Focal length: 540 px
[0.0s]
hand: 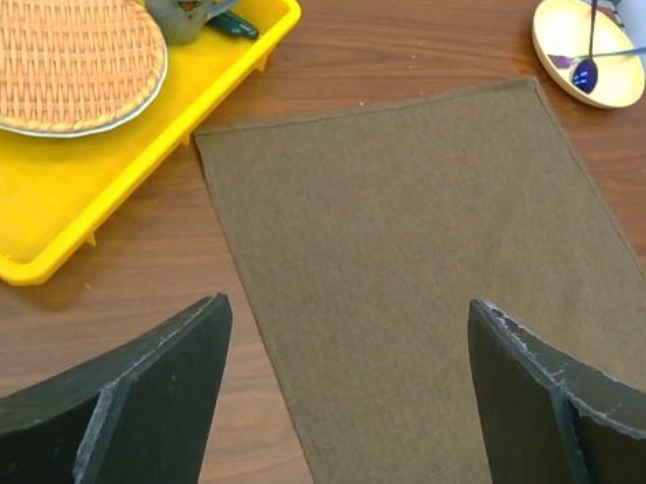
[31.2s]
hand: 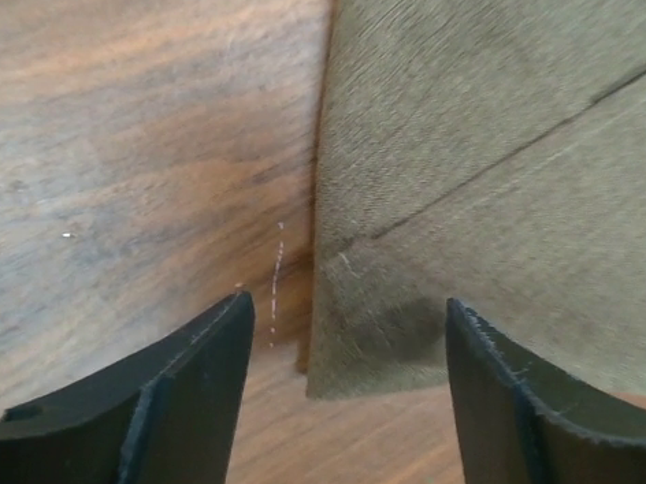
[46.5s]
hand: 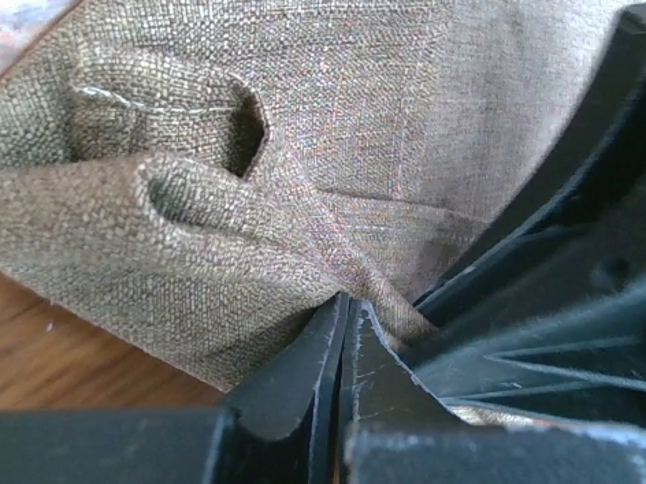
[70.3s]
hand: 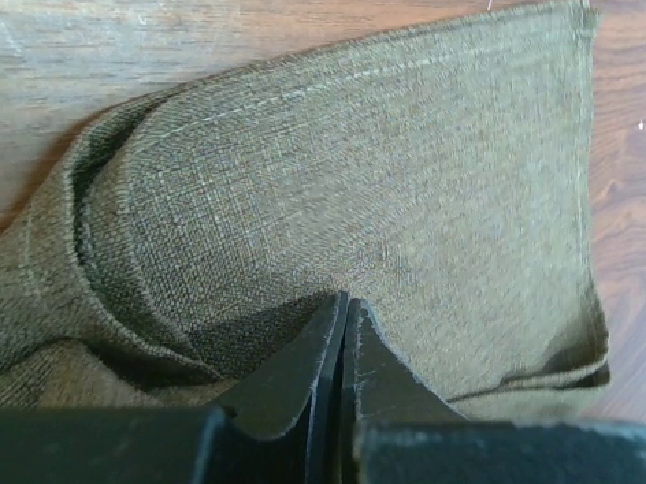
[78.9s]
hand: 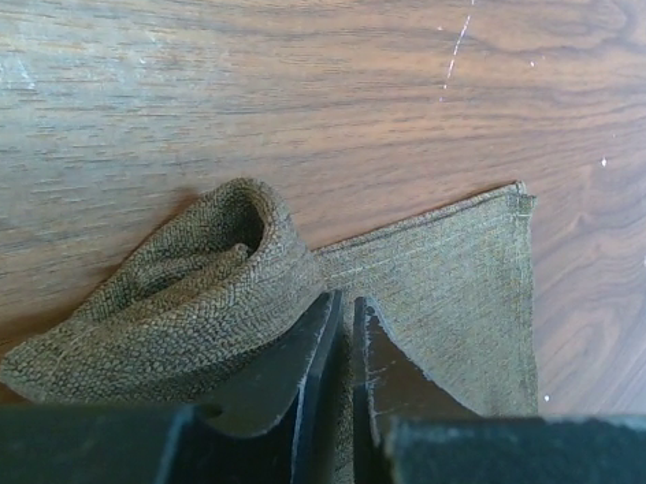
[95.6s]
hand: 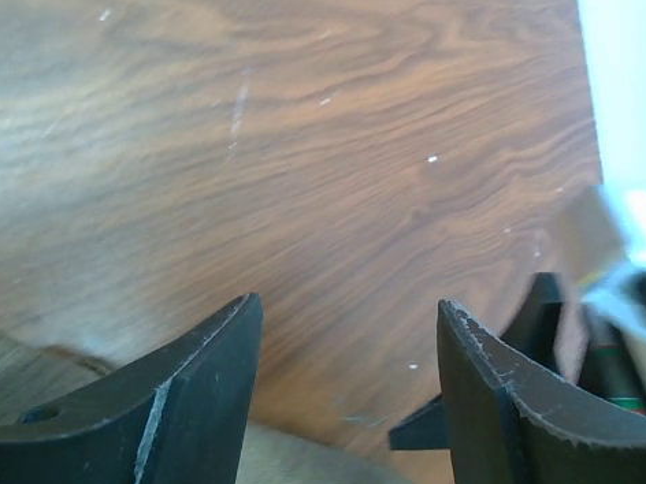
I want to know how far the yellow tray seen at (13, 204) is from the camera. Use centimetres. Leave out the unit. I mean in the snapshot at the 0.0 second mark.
45.0
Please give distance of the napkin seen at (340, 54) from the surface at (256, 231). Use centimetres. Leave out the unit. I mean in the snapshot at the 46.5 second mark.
5.3
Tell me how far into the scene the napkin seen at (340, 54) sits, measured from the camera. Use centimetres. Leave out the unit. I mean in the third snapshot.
13.8
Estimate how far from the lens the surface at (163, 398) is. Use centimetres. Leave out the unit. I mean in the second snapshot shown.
8.9
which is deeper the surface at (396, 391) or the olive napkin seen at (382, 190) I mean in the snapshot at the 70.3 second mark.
olive napkin seen at (382, 190)
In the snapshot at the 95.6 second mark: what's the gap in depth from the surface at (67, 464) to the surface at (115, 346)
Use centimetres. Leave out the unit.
15.4
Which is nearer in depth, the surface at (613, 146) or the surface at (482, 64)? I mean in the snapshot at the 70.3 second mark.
surface at (482, 64)
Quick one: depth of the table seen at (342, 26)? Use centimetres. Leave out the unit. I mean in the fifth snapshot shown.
15.4
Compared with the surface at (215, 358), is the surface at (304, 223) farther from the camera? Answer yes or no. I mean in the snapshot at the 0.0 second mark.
Yes
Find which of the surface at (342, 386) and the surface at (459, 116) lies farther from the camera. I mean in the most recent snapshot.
surface at (459, 116)
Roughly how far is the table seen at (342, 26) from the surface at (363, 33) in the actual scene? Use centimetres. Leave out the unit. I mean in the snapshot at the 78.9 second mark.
0.9
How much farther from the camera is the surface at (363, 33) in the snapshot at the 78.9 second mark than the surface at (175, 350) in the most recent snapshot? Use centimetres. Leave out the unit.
5.5
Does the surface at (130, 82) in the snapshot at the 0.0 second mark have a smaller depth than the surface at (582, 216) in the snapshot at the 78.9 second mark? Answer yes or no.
No
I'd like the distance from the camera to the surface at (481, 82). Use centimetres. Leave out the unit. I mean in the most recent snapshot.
41.5
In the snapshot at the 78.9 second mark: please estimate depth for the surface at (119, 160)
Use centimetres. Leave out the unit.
11.8
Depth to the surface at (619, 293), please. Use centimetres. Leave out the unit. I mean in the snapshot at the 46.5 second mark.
10.5
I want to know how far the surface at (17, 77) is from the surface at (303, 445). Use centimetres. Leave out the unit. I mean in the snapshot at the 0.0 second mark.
38.1
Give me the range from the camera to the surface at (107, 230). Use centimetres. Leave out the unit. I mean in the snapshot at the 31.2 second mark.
17.5
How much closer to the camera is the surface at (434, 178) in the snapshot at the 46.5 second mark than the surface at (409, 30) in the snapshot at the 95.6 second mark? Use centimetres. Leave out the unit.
17.7
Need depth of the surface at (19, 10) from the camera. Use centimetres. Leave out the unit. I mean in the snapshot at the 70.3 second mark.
9.3
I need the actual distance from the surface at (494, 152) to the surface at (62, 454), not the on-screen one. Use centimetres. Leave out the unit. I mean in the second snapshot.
16.5
